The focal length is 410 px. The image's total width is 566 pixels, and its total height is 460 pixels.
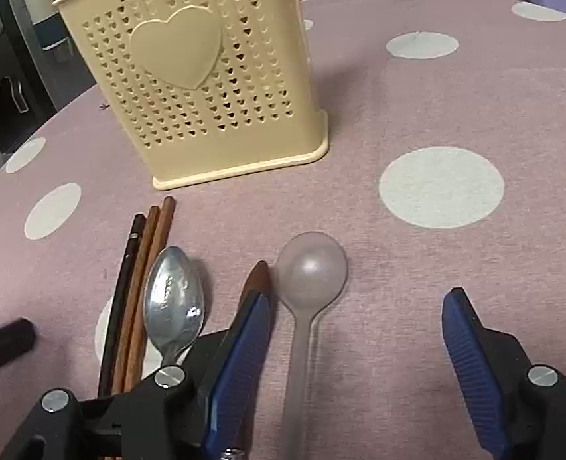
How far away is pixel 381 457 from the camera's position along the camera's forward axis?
13.3 centimetres

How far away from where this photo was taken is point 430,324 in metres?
0.163

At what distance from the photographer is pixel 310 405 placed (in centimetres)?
15.6

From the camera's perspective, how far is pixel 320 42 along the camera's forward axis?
407 millimetres

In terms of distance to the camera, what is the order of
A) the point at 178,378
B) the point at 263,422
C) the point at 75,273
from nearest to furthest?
the point at 178,378
the point at 263,422
the point at 75,273

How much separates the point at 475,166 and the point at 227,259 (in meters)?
0.153

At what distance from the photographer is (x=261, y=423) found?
0.157 metres

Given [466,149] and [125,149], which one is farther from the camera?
[125,149]

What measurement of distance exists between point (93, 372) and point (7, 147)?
1056mm

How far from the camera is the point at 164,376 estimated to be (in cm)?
8.4

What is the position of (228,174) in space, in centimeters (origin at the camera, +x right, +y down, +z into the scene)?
(-3.8, -3.7, 27.5)

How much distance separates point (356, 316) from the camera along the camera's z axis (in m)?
0.178

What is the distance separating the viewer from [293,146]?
260 mm

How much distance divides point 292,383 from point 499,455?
0.363ft

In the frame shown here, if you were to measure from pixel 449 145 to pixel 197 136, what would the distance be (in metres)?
0.162

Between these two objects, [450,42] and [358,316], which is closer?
[358,316]

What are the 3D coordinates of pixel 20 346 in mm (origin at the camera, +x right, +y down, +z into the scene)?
(-143, 64, 180)

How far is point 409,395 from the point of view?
146mm

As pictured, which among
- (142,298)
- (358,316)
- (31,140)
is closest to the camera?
(358,316)

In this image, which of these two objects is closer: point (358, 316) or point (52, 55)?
point (358, 316)

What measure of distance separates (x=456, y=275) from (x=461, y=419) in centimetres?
6.9

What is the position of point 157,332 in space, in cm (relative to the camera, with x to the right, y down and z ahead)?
(-6.4, 5.1, 19.4)

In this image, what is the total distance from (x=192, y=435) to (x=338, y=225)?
16.1 cm
